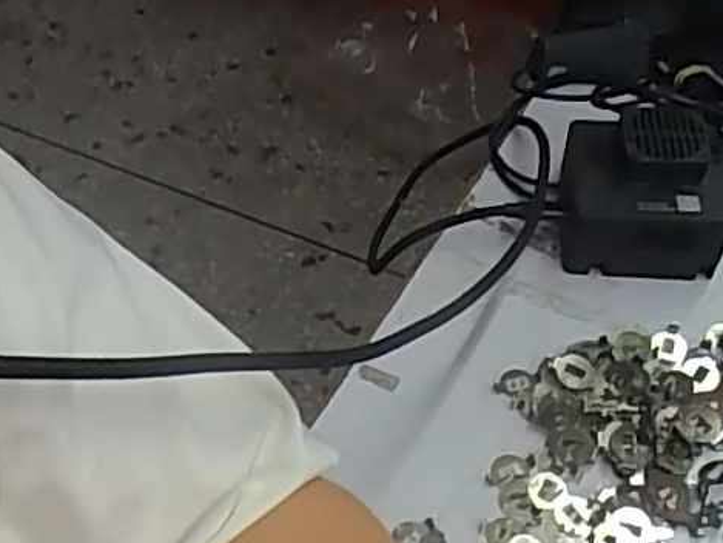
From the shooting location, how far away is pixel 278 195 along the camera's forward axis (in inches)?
67.20

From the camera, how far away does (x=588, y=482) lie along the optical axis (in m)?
0.371

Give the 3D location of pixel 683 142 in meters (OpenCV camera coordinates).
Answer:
(0.157, -0.063, 0.427)

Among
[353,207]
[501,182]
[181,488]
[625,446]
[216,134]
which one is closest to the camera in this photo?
[181,488]

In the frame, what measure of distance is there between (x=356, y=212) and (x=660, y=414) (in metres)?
1.257

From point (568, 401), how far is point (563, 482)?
3.9 cm

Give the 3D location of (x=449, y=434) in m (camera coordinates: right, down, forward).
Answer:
(0.039, 0.073, 0.392)

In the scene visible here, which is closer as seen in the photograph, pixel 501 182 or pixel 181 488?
pixel 181 488

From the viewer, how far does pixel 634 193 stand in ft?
1.390

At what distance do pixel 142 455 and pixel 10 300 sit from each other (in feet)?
0.186

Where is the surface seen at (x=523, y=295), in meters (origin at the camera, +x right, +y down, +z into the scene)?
(0.082, 0.012, 0.445)

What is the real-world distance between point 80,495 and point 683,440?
0.861ft

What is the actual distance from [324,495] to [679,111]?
0.283 meters

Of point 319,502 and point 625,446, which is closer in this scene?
point 319,502

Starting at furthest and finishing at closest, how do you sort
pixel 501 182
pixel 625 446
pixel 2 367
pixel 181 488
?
1. pixel 501 182
2. pixel 625 446
3. pixel 181 488
4. pixel 2 367

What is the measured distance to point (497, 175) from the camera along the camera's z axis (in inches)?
19.78

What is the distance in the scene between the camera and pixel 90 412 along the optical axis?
0.227 m

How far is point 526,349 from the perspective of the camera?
1.371ft

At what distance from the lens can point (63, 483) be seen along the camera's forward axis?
0.225m

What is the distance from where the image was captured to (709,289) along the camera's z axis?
1.448 ft

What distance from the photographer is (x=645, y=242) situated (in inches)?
17.02

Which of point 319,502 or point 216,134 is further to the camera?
point 216,134

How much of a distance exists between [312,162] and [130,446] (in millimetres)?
1545
